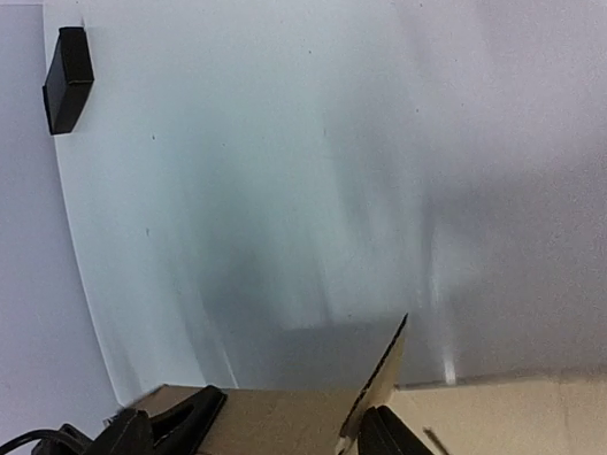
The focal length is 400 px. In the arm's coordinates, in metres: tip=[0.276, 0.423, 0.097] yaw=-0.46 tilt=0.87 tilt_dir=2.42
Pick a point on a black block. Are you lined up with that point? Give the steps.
Black block: pixel (68, 83)
Spot straight below the gripper: (431, 306)
Error right in the picture ≈ -0.381 m
Error up in the picture ≈ 0.132 m
Picture right, in the arm's axes = (cos(yaw), sin(yaw)) = (cos(-0.46), sin(-0.46)) = (0.896, -0.444)
Picture up, in the arm's axes = (-sin(yaw), cos(yaw)) = (0.444, 0.896)
Move = error right × picture right + error up × picture up = -0.381 × (0.896, -0.444) + 0.132 × (0.444, 0.896) = (-0.283, 0.287) m
Goal = tip + move = (0.276, 0.423) + (-0.283, 0.287) = (-0.007, 0.710) m
Distance to move = √((-0.283)² + 0.287²) = 0.403 m
Lined up (within 0.02 m)? 0.403 ≥ 0.02, so no
